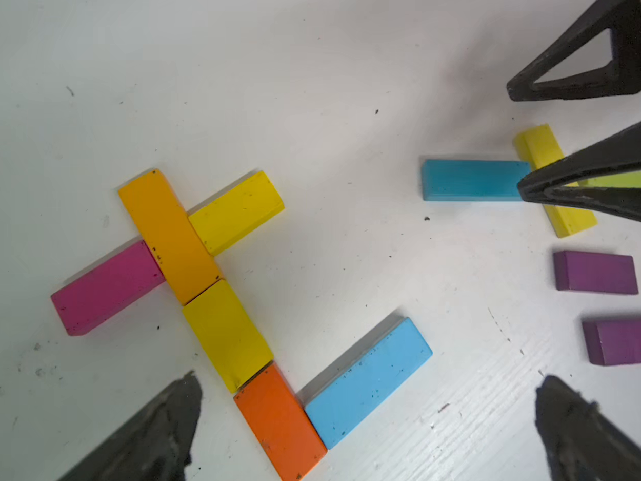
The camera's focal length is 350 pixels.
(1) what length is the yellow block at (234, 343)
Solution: I make the yellow block at (234, 343) about 60 mm.
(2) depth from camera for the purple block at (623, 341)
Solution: The purple block at (623, 341) sits about 255 mm away.
